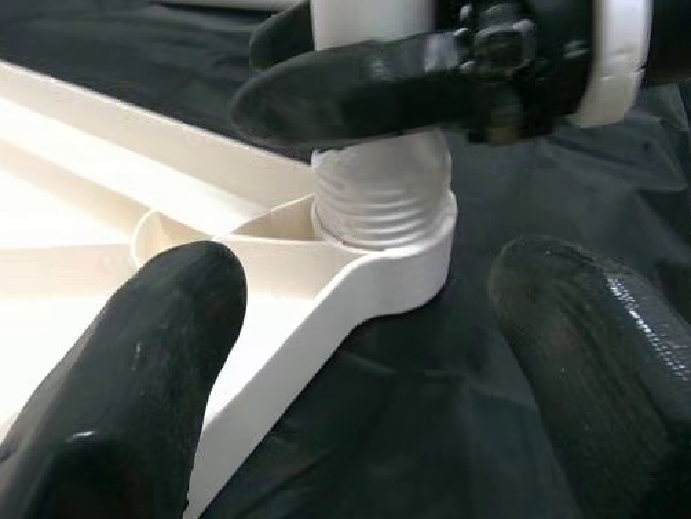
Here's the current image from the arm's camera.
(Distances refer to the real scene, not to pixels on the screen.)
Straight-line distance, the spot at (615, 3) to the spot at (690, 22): 21 mm.
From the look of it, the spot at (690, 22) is 132 mm from the camera.
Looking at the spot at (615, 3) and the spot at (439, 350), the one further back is the spot at (439, 350).
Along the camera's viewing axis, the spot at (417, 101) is 132 mm out.
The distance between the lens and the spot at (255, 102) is 143 mm.
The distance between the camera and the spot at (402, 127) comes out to 137 mm.
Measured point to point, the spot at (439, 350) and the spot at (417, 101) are 92 mm apart.
